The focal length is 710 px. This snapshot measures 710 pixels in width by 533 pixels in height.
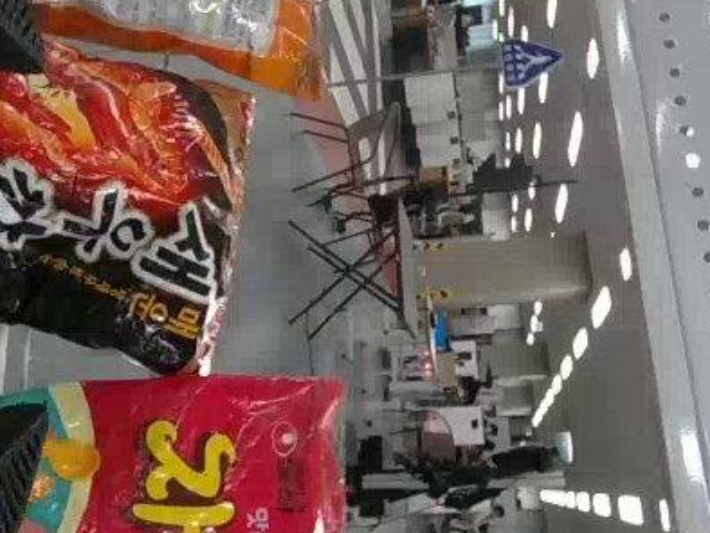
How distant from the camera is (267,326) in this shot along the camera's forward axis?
4.01 meters

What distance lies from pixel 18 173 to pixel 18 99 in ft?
0.11

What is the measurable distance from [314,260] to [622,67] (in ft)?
14.92

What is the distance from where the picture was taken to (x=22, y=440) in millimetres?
138

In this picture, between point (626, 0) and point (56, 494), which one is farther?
point (626, 0)

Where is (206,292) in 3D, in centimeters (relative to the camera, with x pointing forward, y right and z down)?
(34.8, -7.3, 1.3)

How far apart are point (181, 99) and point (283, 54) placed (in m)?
0.07

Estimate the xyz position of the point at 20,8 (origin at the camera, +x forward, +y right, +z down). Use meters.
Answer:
(0.150, -0.074, -0.057)

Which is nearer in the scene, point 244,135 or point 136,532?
point 136,532

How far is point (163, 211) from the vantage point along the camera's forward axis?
1.080 ft

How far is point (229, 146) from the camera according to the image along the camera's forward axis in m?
0.37

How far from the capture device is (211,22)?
373 millimetres

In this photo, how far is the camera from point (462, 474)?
4054mm

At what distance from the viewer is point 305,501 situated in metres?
0.34

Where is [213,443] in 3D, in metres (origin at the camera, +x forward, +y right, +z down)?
(0.327, -0.065, 0.081)

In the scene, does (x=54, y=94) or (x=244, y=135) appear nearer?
(x=54, y=94)

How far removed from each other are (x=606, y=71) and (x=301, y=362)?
4142mm

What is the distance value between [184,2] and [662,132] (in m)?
0.25

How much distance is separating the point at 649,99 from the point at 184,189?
23.5 centimetres

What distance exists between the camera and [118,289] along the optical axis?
327 millimetres

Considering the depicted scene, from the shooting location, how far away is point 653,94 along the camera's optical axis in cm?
35.8
